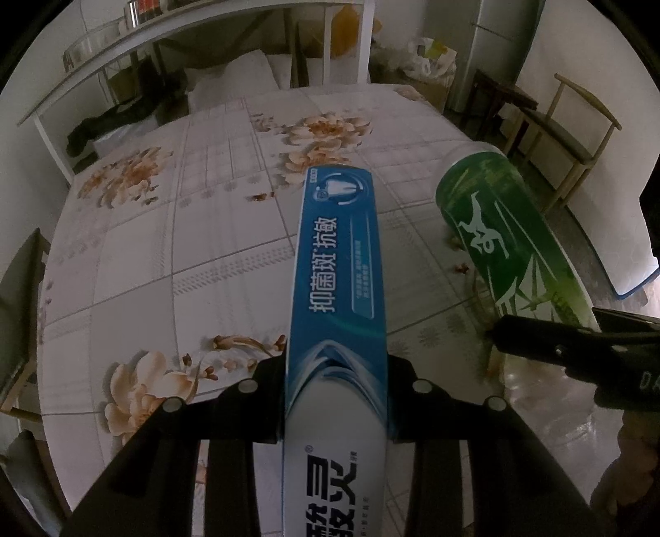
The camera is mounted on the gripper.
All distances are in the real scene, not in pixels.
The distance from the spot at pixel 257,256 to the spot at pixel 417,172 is 18.3 cm.
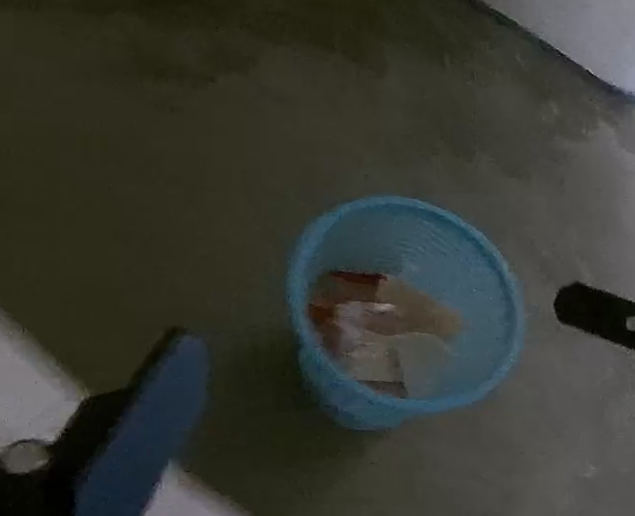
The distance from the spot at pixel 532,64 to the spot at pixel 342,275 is 82.2 cm.
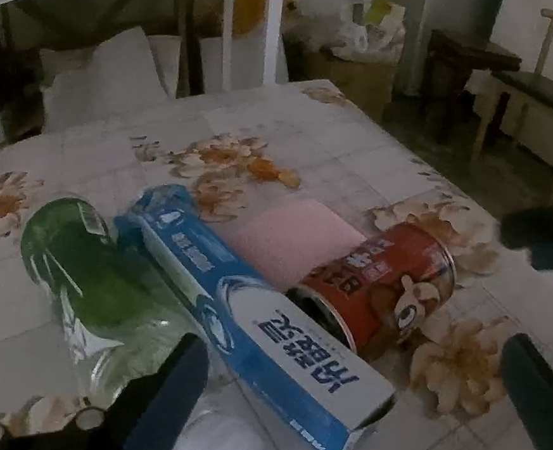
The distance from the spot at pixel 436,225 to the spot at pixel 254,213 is 16.5 cm.
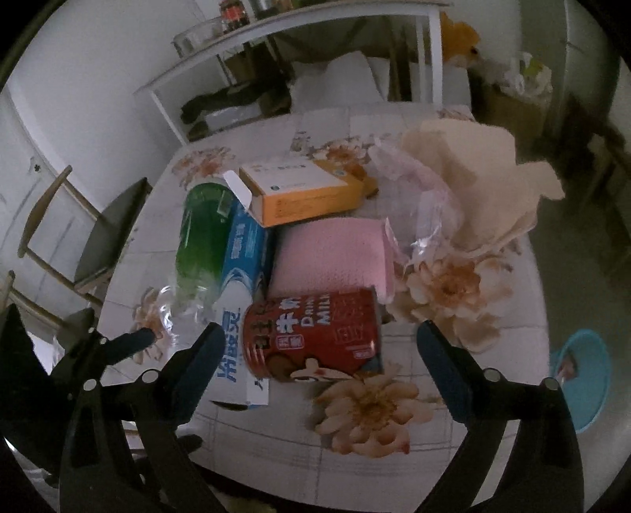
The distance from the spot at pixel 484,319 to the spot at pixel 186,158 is 65.3 cm.
